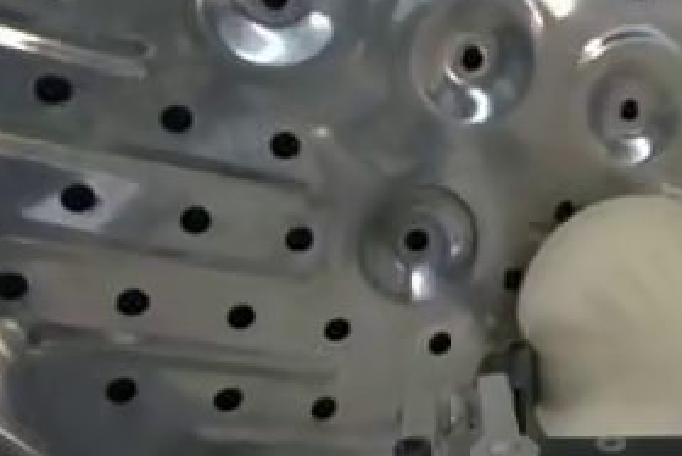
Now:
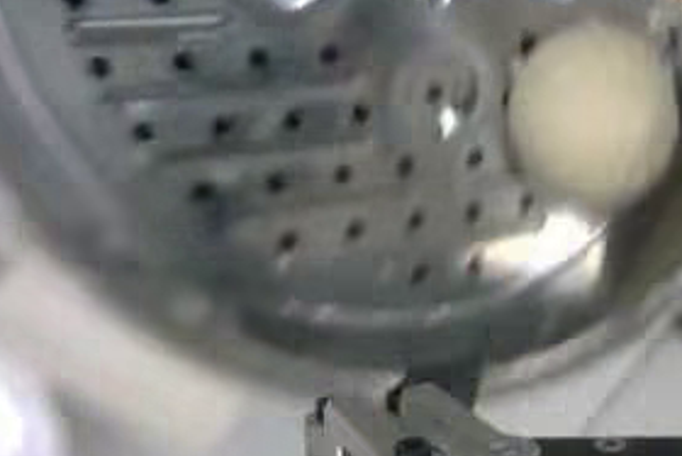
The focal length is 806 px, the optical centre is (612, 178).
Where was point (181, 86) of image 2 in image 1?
[34, 123]
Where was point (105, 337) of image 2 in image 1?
out of view
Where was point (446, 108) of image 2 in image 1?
[426, 265]
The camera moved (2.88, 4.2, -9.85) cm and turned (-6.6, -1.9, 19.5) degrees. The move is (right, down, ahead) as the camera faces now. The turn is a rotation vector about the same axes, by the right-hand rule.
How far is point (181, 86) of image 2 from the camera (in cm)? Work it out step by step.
In image 1: (34, 123)
Lens distortion: too large to triangulate
Depth by eye ≈ 27.8 cm
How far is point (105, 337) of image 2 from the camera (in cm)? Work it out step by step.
In image 1: out of view, so can't triangulate
Depth by eye ≈ 23.3 cm
